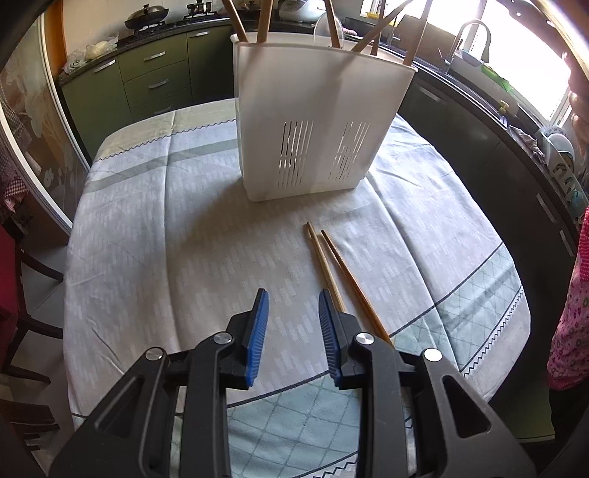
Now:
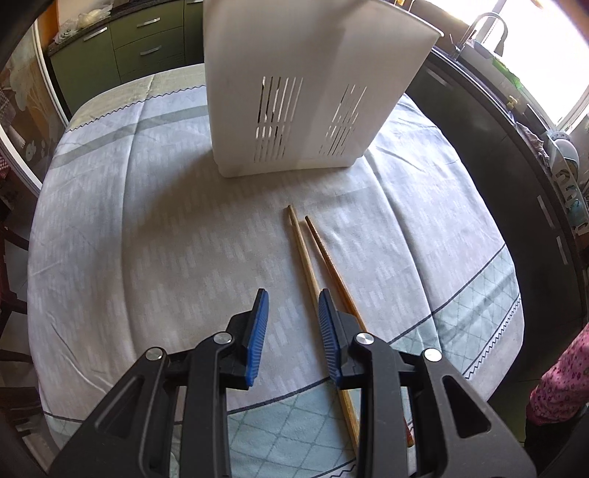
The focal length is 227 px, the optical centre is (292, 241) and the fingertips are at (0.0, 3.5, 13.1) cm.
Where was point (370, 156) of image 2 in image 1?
[371, 177]
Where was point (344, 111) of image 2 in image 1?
[346, 143]
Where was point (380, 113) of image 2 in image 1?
[375, 141]
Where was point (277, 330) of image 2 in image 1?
[304, 322]
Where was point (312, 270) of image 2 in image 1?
[330, 272]
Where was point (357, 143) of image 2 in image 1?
[359, 167]
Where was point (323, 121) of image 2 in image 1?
[330, 152]
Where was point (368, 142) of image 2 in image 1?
[368, 166]
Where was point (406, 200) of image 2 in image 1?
[405, 212]
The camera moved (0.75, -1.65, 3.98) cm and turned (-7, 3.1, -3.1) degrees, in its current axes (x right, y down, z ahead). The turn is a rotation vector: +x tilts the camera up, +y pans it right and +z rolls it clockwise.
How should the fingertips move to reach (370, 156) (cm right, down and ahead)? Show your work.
In image 1: (371, 177)
Lens distortion: small
With the camera's turn undone = (371, 177) rotated by (7, -3.1, 3.1) degrees = (365, 152)
Parallax in x = 365 - 370 = -5 px, too small to triangulate
Depth ≈ 22.7 cm
Right of the camera ≈ 8.6 cm
Down from the camera ≈ -9.4 cm
From the fingertips = (right, down, depth) - fingertips = (8.6, -9.4, 22.7) - (0.0, 3.5, 13.1) = (8.6, -12.9, 9.6) cm
Between the fingers? no
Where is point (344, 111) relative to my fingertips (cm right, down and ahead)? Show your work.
In image 1: (346, 143)
Lens distortion: too large to triangulate
Depth ≈ 13.7 cm
Right of the camera ≈ 3.6 cm
Down from the camera ≈ -9.0 cm
From the fingertips = (right, down, depth) - fingertips = (3.6, -9.0, 13.7) - (0.0, 3.5, 13.1) = (3.6, -12.5, 0.6) cm
Between the fingers? no
